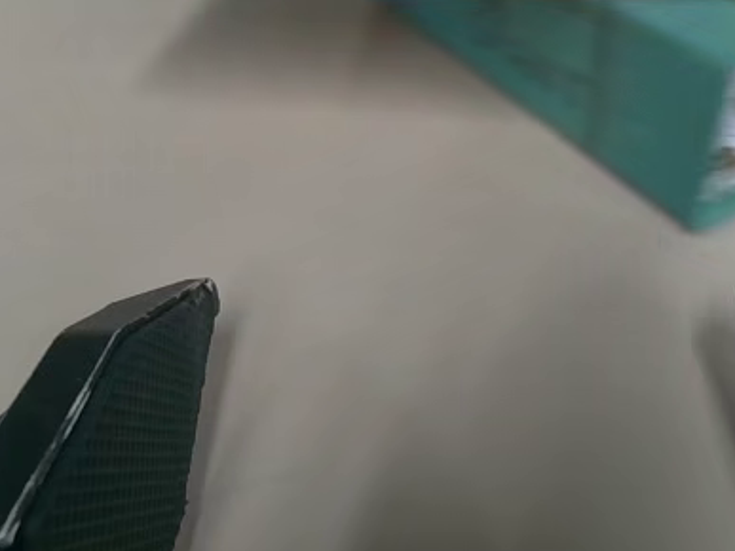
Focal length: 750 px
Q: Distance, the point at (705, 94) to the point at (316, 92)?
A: approx. 0.086 m
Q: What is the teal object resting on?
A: A pale, plain surface.
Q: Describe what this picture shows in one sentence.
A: A blurry close view of a pale, plain surface with a teal box-like object at the top right and a dark, ridged gripper finger at the lower left.
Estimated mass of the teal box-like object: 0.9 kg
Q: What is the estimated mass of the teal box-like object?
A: The teal box-like object has an estimated mass of 0.9 kg.
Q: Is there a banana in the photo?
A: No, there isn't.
